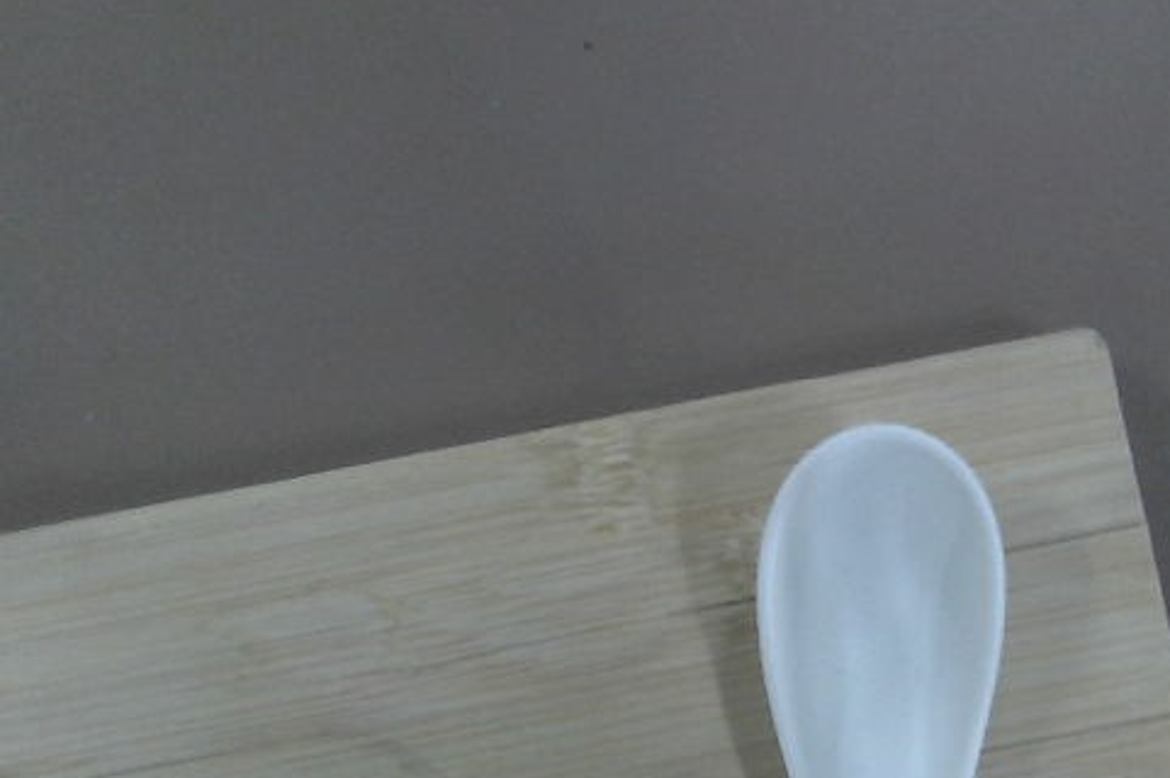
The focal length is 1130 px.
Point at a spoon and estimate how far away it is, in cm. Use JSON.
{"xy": [881, 555], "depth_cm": 17.1}
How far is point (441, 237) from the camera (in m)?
0.202
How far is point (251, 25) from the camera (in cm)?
20.4
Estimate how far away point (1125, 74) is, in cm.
20.5
